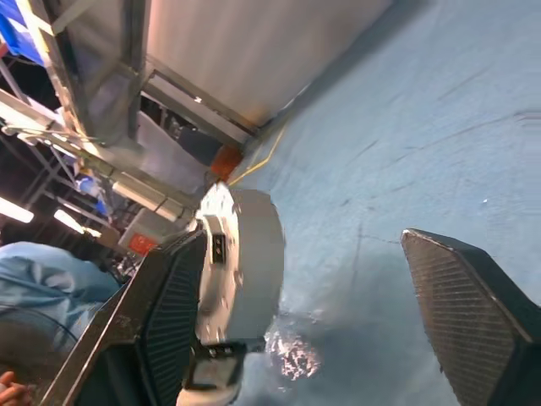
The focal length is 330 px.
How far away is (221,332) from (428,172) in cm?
18.0

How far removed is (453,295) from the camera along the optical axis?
77 mm

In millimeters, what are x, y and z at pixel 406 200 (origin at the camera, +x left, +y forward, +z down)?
(-102, 239, -3)

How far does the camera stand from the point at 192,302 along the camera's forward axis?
0.277 ft

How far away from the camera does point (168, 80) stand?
113.0 centimetres

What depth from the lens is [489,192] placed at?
0.593 feet

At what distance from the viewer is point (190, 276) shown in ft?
0.279

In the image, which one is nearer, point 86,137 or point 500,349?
point 500,349

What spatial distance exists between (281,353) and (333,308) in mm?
64

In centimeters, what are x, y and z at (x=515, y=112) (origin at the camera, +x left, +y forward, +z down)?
(-14.8, 19.5, -5.4)

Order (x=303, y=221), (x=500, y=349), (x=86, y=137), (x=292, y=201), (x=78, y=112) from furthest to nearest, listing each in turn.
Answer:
(x=86, y=137)
(x=78, y=112)
(x=292, y=201)
(x=303, y=221)
(x=500, y=349)

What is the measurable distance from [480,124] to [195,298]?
216mm

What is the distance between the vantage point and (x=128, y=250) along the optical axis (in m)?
0.860

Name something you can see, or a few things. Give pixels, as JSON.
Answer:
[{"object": "housing", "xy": [244, 262]}, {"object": "blue sleeve", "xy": [41, 279]}]

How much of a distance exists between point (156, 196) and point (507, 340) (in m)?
1.098

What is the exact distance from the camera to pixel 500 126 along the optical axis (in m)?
0.199

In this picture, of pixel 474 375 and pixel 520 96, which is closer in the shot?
pixel 474 375

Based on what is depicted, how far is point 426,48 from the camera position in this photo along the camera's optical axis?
341mm
